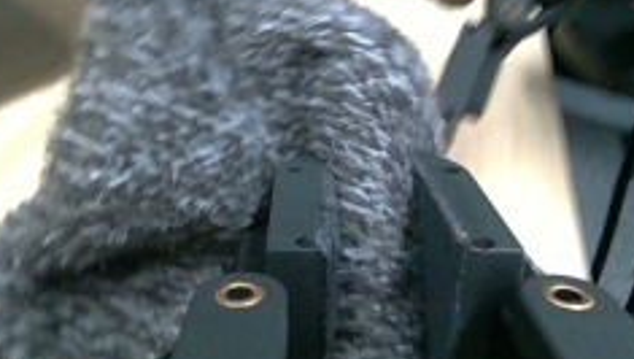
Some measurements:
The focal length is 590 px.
As seen in the photo, which lies farther from the camera: the spot at pixel (373, 284) or the spot at pixel (522, 9)? Format: JSON
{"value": "spot at pixel (522, 9)"}
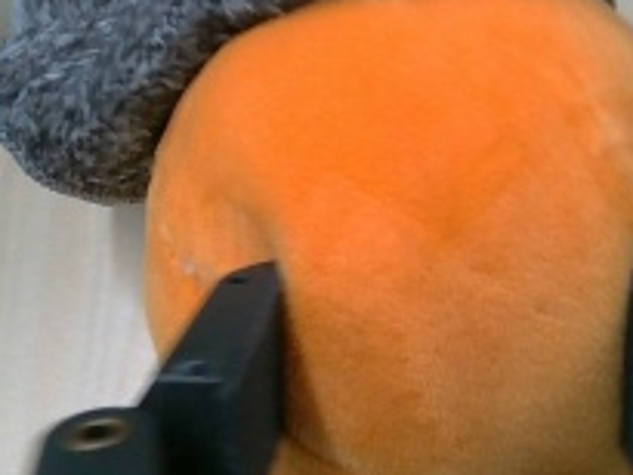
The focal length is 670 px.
As seen in the photo, which lies farther from the camera: the spot at pixel (495, 44) or the cloth near (143, 32)? Format: JSON
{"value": "cloth near (143, 32)"}
